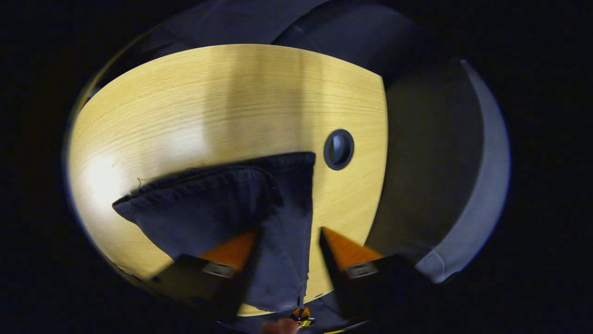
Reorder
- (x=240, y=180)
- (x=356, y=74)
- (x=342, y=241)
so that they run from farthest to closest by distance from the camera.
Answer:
(x=356, y=74) > (x=240, y=180) > (x=342, y=241)

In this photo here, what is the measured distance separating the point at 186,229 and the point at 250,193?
8.0 cm

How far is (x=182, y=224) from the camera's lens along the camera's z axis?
97mm

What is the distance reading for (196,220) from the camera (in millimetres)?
106

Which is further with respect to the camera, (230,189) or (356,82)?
(356,82)

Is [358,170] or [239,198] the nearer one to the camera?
[239,198]

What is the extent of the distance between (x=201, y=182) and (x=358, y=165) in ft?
0.73

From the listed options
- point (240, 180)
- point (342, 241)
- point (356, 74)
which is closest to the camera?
point (342, 241)

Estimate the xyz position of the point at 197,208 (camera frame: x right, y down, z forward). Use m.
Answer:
(-0.088, 0.039, 0.107)

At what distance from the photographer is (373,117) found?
0.22 m

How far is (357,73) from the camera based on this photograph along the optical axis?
18.1 centimetres

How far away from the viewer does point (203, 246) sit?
0.11 meters

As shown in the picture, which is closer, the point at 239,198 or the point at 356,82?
the point at 239,198

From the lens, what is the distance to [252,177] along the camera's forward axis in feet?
0.45

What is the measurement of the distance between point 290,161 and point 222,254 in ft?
0.41

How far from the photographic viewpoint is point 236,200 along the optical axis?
0.426 ft

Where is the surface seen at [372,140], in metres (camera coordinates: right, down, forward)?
(0.134, -0.059, 0.232)

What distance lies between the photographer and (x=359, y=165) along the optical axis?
230mm

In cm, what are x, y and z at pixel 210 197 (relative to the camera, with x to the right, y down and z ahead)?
(-7.6, 2.8, 11.4)

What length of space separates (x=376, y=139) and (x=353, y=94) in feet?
0.34

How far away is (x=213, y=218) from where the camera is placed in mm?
115

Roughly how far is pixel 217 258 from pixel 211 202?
0.06 m
